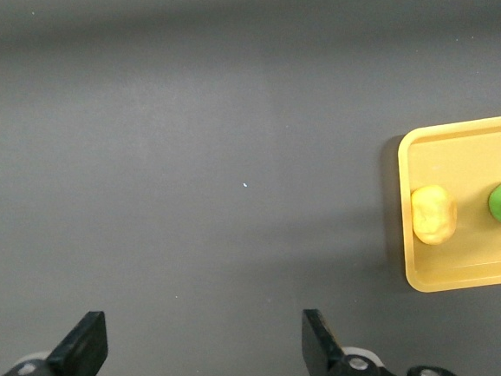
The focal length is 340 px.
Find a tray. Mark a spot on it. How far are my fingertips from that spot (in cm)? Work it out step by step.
Where the fingertips would meet: at (205, 332), depth ≈ 16.4 cm
Tray: at (455, 155), depth ≈ 53.6 cm
Ahead = object depth - fingertip depth = 53.6 - 16.4 = 37.2 cm
Right of the fingertips ≈ 37.9 cm
Down from the fingertips ≈ -14.2 cm
Total distance = sqrt(ahead^2 + right^2 + down^2) = sqrt(37.2^2 + 37.9^2 + (-14.2)^2) = 55.0 cm
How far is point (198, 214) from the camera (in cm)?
55.8
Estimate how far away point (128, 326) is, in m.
0.587
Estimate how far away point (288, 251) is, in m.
0.563
